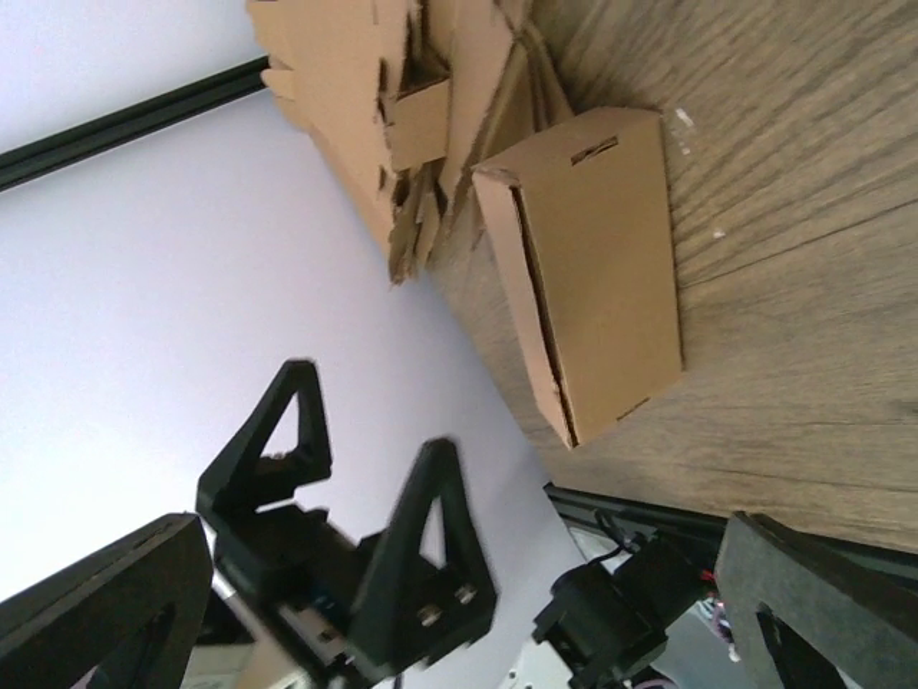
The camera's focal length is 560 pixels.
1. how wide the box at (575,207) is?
roughly 10.0 centimetres
